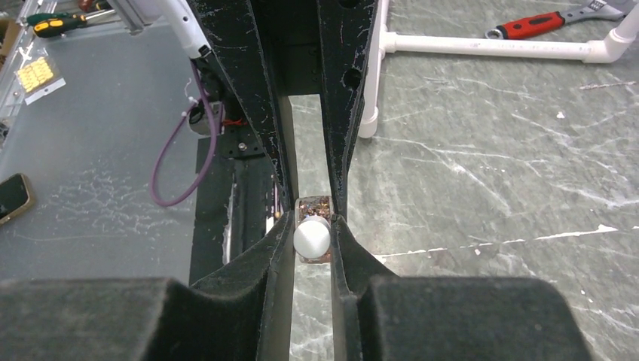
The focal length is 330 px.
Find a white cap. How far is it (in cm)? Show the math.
Location: (311, 236)
Edges: (311, 216), (311, 259)
Size in the image = 259 − 216 = 43 px
True size ≈ 1.7 cm
Distance from the camera = focal length × true size ÷ size in the image = 330 × 1.7 ÷ 43 = 13.0 cm
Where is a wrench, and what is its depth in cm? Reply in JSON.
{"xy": [524, 28], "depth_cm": 55.5}
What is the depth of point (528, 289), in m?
0.033
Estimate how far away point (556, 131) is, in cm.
48.0
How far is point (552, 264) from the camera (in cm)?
40.0
